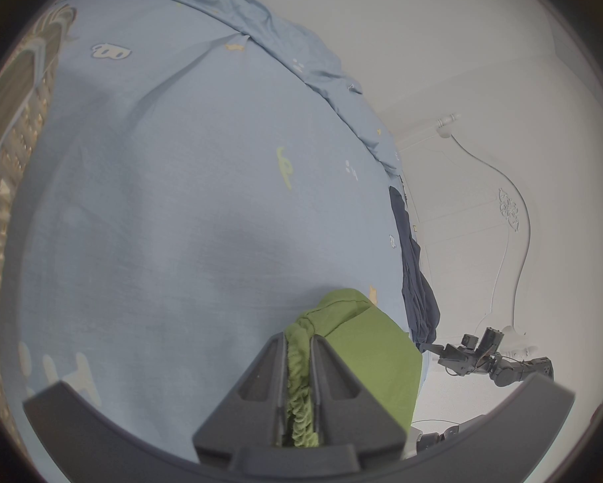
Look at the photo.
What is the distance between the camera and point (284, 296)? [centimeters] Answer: 13.2 centimeters.
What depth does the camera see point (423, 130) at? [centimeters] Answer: 91.3 centimeters.
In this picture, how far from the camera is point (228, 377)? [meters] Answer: 0.083 meters.
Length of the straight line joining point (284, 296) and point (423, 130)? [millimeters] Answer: 1412 millimeters.
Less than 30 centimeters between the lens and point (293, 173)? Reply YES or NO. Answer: YES.
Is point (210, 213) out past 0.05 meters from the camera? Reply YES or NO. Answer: YES.
